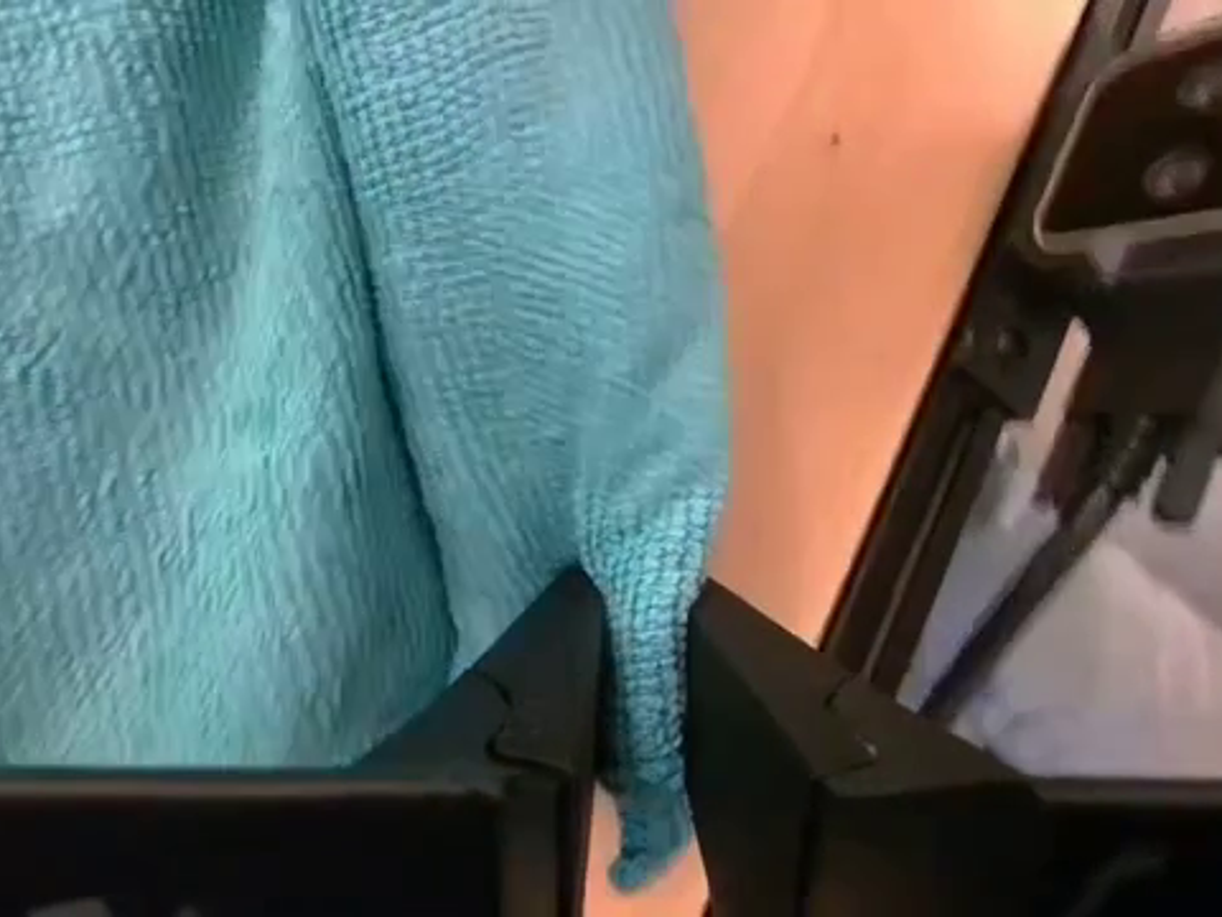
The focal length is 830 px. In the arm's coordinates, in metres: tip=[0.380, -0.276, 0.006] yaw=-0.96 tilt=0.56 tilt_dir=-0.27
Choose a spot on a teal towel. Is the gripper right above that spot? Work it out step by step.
Teal towel: at (647, 538)
Where the gripper would land: (592, 592)
Gap right in the picture ≈ -0.008 m (measured in the arm's xy plane; from this camera angle, the point appears right of the landing spot)
Gap up in the picture ≈ 0.012 m
Picture right, in the arm's axes = (cos(yaw), sin(yaw)) = (cos(-0.96), sin(-0.96)) = (0.574, -0.819)
Picture up, in the arm's axes = (-sin(yaw), cos(yaw)) = (0.819, 0.574)
Move = gap right · picture right + gap up · picture up = -0.008 · (0.574, -0.819) + 0.012 · (0.819, 0.574) = (0.005, 0.013) m
Goal = tip + move = (0.380, -0.276) + (0.005, 0.013) = (0.385, -0.263) m
Length of the move = √(0.005² + 0.013²) = 0.014 m
Lined up (within 0.02 m)? 0.014 < 0.02, so yes
